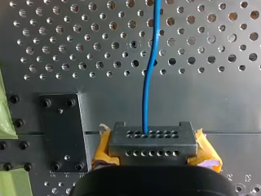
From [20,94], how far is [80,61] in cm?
8.7

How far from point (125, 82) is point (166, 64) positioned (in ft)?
0.165

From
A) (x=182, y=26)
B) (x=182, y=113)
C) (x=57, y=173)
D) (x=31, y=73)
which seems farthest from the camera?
(x=57, y=173)

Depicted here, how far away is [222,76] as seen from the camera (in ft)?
0.820

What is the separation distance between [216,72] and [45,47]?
0.189 meters

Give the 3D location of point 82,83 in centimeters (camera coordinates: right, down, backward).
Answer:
(-5.5, -1.6, -28.6)

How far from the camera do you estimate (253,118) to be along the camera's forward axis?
0.831 ft

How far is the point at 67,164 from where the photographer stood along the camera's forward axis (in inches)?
12.20

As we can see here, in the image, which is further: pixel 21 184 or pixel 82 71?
pixel 21 184

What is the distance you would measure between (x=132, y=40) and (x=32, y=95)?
0.137m

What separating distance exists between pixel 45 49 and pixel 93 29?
6.1 cm

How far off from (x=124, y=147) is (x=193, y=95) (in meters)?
0.165

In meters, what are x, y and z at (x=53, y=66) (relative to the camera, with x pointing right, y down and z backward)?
(-0.087, -0.036, -0.288)

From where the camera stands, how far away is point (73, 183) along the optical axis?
32.1cm

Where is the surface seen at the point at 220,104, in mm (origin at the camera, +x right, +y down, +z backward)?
(96, 6, -257)

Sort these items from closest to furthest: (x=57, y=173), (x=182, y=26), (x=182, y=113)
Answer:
1. (x=182, y=26)
2. (x=182, y=113)
3. (x=57, y=173)

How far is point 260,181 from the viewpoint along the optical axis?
0.877 feet

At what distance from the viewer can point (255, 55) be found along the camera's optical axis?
24.1cm

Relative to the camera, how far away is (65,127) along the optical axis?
0.299 metres

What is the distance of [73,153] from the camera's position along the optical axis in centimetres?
30.5

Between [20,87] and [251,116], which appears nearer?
[251,116]

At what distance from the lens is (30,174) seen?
0.331 meters

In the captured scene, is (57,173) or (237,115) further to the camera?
(57,173)
